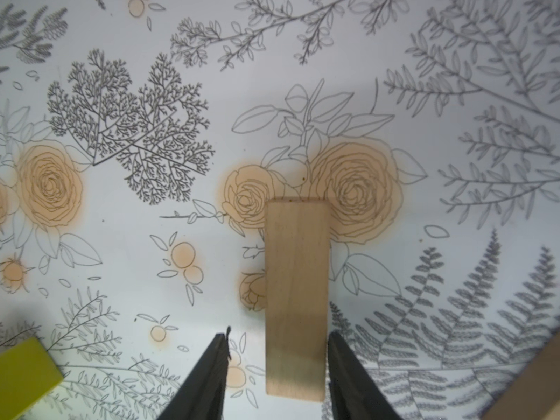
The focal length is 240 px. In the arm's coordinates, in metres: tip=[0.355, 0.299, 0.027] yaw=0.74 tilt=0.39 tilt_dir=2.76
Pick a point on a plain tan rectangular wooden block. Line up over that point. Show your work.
Plain tan rectangular wooden block: pixel (296, 284)
Going straight down, the gripper lands at: (275, 345)
Gap right in the image: about 0.008 m
Gap up in the image: about 0.025 m
Image right, in the arm's axes = (cos(yaw), sin(yaw)) = (cos(0.74), sin(0.74)) = (0.738, 0.674)
Image up, in the arm's axes = (-sin(yaw), cos(yaw)) = (-0.674, 0.738)
Move = gap right * image right + gap up * image up = 0.008 * (0.738, 0.674) + 0.025 * (-0.674, 0.738) = (-0.011, 0.024) m
New position = tip + move = (0.355, 0.299) + (-0.011, 0.024) = (0.344, 0.323) m
Distance to move = sqrt((-0.011)^2 + 0.024^2) = 0.026 m
Lined up before moving (within 0.02 m)? 0.026 >= 0.02, so no
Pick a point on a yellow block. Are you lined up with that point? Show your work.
Yellow block: pixel (4, 375)
Going straight down, the gripper lands at: (275, 345)
Gap right in the image: about -0.136 m
Gap up in the image: about -0.029 m
Image right, in the arm's axes = (cos(yaw), sin(yaw)) = (cos(0.74), sin(0.74)) = (0.738, 0.674)
Image up, in the arm's axes = (-sin(yaw), cos(yaw)) = (-0.674, 0.738)
Move = gap right * image right + gap up * image up = -0.136 * (0.738, 0.674) + (-0.029) * (-0.674, 0.738) = (-0.081, -0.113) m
New position = tip + move = (0.355, 0.299) + (-0.081, -0.113) = (0.274, 0.186) m
Distance to move = sqrt((-0.081)^2 + (-0.113)^2) = 0.139 m
Lined up (within 0.02 m)? 0.139 >= 0.02, so no
